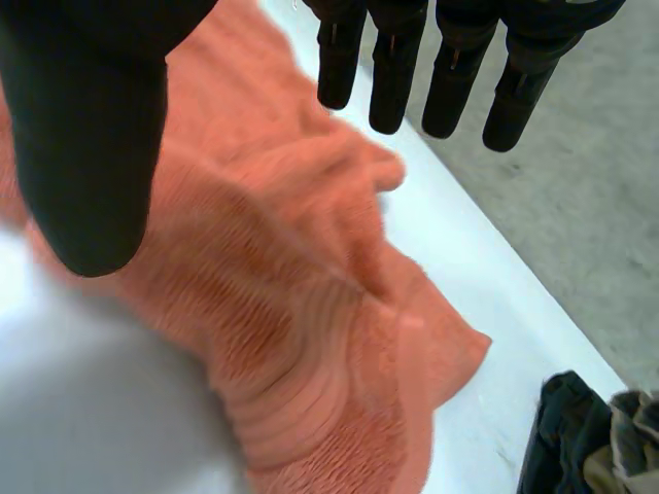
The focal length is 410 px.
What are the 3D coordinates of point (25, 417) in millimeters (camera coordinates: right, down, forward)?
(-93, 54, 125)

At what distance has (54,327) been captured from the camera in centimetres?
14.6

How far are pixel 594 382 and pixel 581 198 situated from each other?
24.1cm

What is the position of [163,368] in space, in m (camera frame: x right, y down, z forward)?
(-0.065, 0.050, 0.162)

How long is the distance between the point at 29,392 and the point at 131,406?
3.2cm

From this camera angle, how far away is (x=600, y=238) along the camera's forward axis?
0.545 meters

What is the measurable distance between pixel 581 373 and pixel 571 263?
17.0 centimetres

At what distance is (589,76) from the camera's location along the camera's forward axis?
525 millimetres

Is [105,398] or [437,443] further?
[437,443]

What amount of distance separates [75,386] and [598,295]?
626 millimetres

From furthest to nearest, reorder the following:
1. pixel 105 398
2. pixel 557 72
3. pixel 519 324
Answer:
1. pixel 557 72
2. pixel 519 324
3. pixel 105 398

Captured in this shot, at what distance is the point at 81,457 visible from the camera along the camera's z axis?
12.7 cm

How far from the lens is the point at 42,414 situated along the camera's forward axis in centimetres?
12.8

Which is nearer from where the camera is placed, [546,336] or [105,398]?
[105,398]

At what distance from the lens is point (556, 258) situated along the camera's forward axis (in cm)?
58.1

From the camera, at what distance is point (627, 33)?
1.624 feet

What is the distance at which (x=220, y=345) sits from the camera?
160 mm

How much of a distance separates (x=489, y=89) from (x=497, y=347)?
40.3 cm

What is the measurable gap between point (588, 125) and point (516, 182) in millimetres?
114

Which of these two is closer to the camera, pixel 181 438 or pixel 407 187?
pixel 181 438

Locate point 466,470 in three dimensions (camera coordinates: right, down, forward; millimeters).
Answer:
(83, 134, 237)

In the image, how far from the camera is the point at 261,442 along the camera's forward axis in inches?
6.05

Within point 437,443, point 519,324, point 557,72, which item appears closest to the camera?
point 437,443
